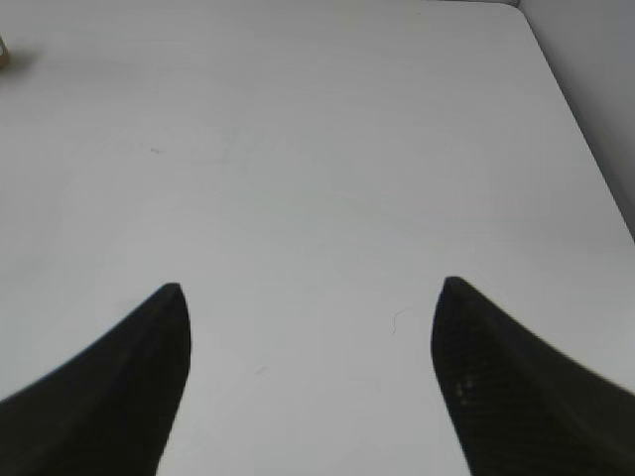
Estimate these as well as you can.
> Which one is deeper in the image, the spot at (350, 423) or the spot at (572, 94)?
The spot at (572, 94).
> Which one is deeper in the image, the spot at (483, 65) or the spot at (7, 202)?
The spot at (483, 65).
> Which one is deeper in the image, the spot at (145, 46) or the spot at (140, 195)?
The spot at (145, 46).
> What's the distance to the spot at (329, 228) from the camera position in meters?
0.392 m.
